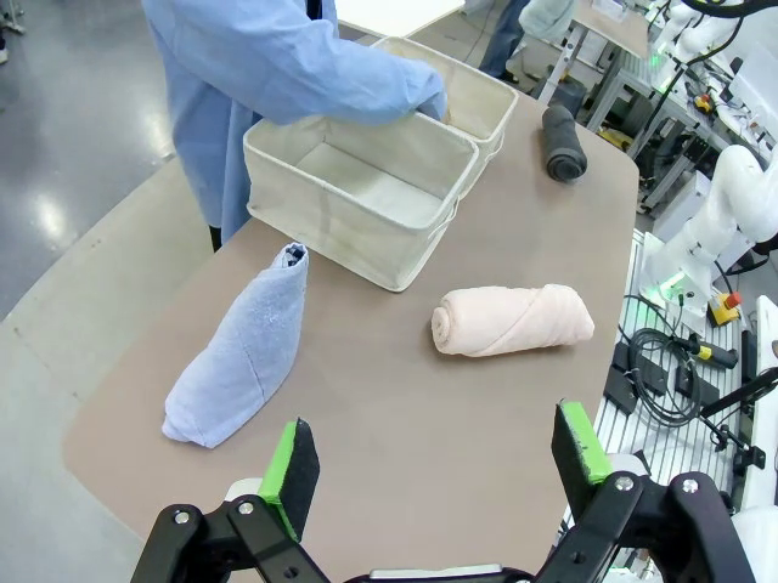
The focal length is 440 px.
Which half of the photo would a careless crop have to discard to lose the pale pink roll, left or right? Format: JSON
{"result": "right"}
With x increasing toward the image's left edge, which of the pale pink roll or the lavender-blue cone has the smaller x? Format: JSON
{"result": "the pale pink roll"}
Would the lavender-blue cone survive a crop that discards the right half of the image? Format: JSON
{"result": "yes"}
